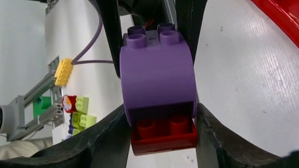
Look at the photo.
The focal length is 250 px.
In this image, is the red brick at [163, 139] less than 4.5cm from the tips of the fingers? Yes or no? Yes.
